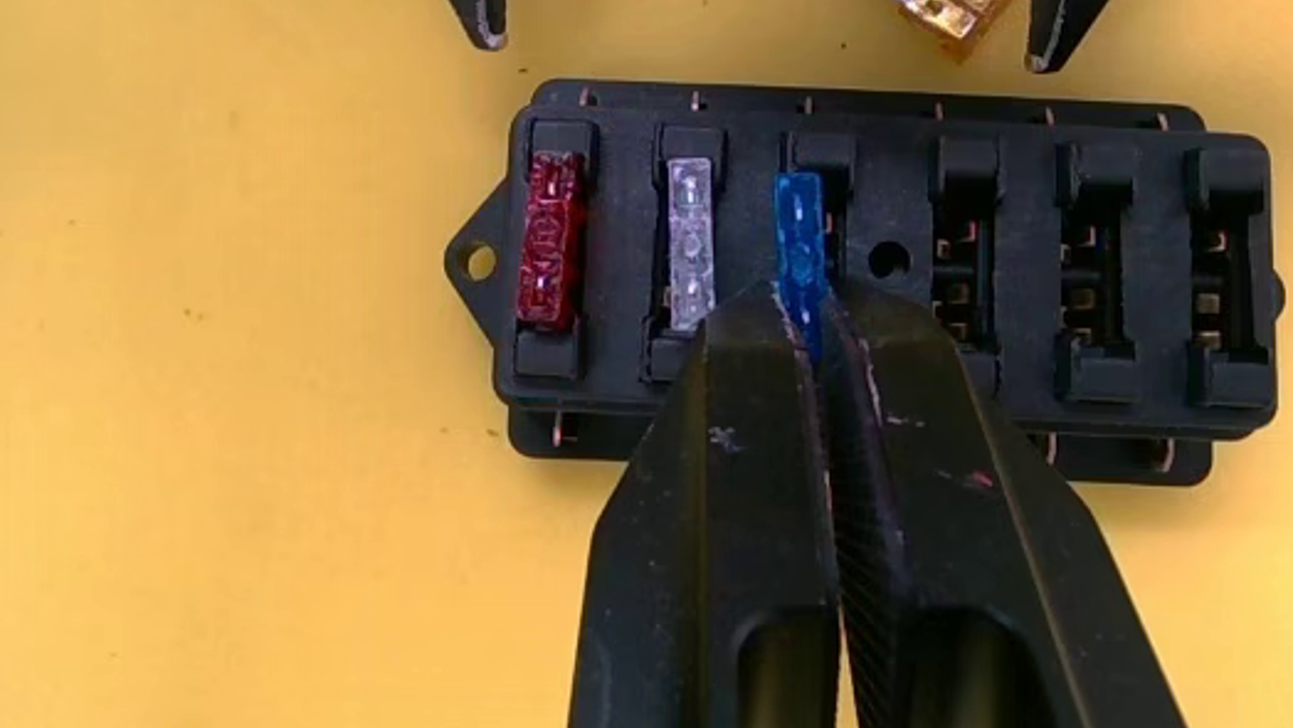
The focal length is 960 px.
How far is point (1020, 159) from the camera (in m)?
0.113
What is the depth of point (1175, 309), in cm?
11.1
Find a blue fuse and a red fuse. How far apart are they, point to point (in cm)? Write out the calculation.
Blue fuse: at (800, 193), depth ≈ 10.5 cm
Red fuse: at (553, 215), depth ≈ 10.7 cm
Offset across the image ≈ 2.7 cm
Depth offset = 10.7 - 10.5 = 0.2 cm
Straight-line distance = √(offset across the image² + depth offset²) = √(2.7² + 0.2²) = 2.7 cm
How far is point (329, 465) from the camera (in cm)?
12.9
